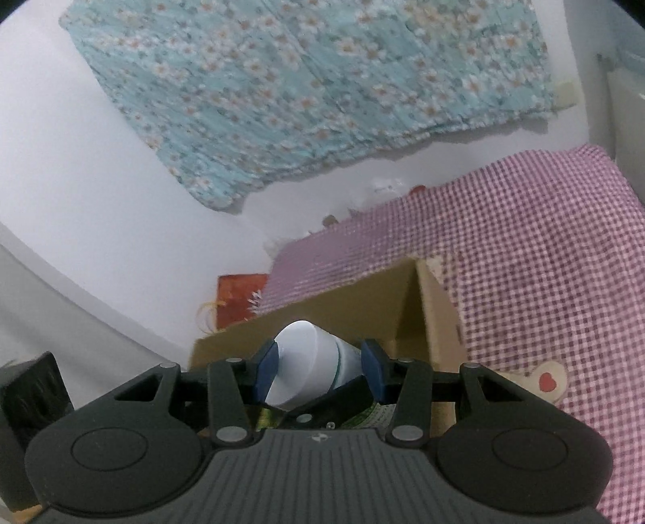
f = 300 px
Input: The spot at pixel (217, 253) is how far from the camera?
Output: 1008 millimetres
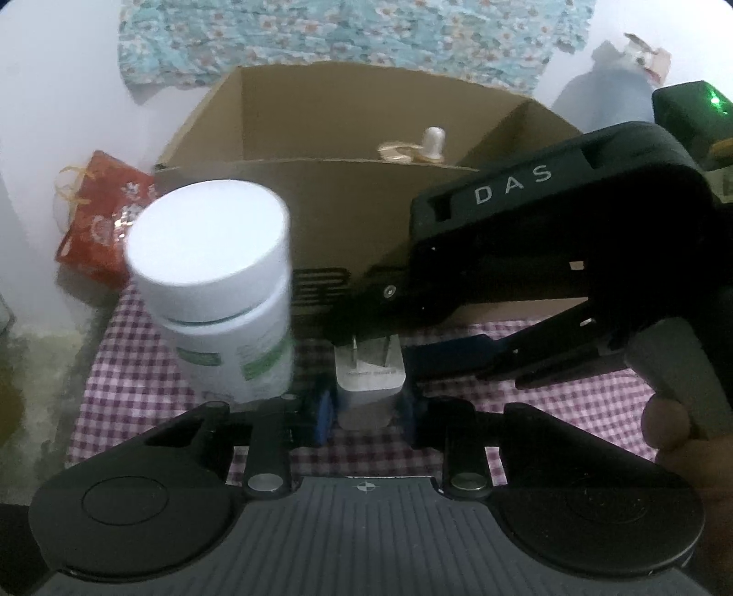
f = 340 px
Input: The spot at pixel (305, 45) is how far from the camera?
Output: 682 millimetres
